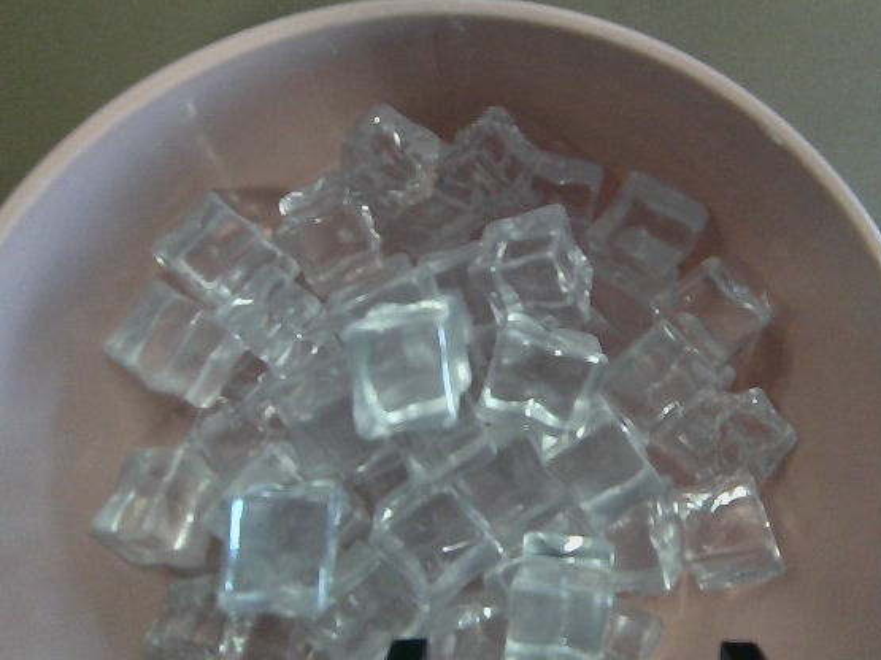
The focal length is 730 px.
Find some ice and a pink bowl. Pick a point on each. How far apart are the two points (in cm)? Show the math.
Ice: pixel (732, 549), depth ≈ 19.1 cm
Pink bowl: pixel (256, 111), depth ≈ 15.2 cm
Gap in the image plane ≈ 15.3 cm
Depth gap = 19.1 − 15.2 = 3.9 cm
Straight-line distance = √(gap in the image plane² + depth gap²) = √(15.3² + 3.9²) = 15.8 cm
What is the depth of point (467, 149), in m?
0.18
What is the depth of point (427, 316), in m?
0.16
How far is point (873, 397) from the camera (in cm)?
16.0
